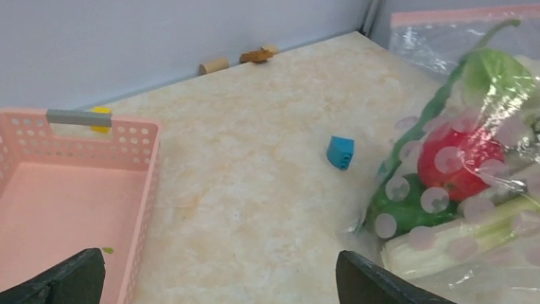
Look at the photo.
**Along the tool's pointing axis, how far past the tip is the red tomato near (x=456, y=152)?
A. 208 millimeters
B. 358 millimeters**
A

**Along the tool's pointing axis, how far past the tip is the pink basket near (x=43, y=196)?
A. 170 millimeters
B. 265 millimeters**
B

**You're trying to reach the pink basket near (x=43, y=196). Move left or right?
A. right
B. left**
B

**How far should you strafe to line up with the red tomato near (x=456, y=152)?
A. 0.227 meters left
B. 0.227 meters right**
B

